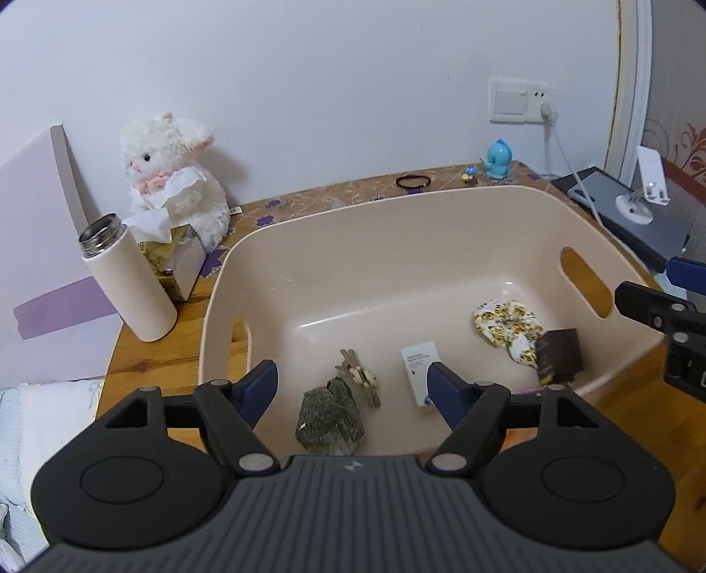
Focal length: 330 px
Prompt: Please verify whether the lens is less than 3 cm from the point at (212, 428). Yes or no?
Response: no

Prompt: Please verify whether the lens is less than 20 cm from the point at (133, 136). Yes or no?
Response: no

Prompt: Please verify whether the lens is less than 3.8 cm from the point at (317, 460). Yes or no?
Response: no

